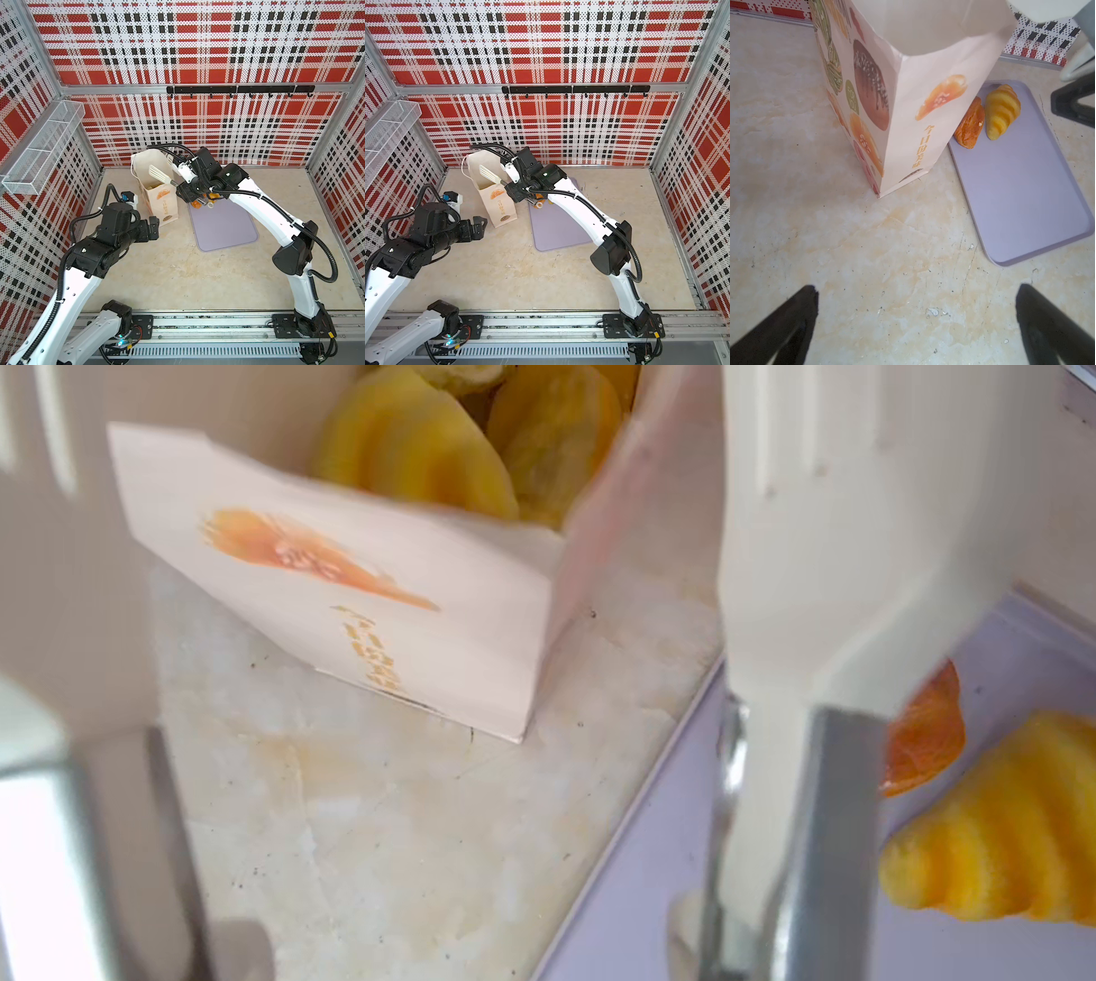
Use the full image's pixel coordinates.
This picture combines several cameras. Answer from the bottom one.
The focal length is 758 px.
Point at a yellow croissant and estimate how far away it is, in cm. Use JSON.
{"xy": [1056, 839], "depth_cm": 29.7}
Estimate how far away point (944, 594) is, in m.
0.058
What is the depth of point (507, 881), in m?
0.344
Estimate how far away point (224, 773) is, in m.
0.364
